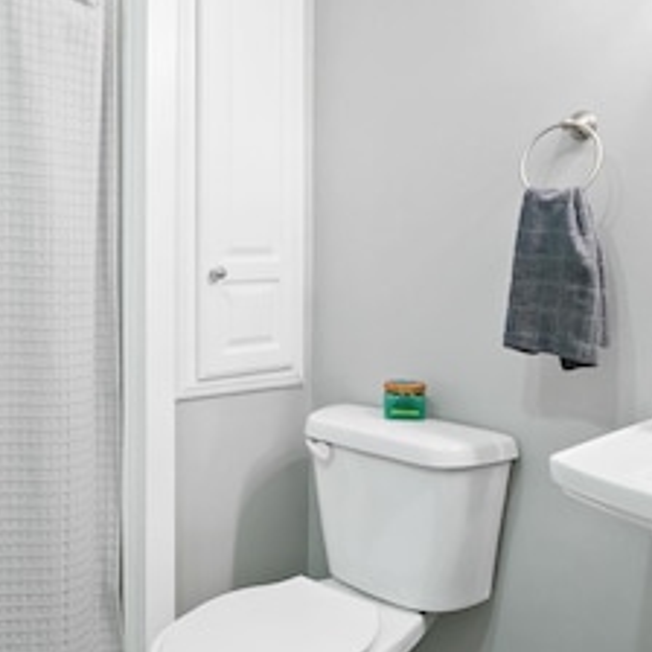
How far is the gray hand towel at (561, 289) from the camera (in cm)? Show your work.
Endpoints: (567, 187), (567, 369)
True size ≈ 32.5 cm
Size in the image = 369 - 187 = 182 px
Focal length ≈ 820 px
Distance from the camera = focal length * true size / size in the image = 820 * 32.5 / 182 = 146.4 cm
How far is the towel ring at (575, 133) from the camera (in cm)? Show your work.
Endpoints: (520, 155), (604, 155)
True size ≈ 15.7 cm
Size in the image = 604 - 520 = 84 px
Distance from the camera = focal length * true size / size in the image = 820 * 15.7 / 84 = 153.3 cm
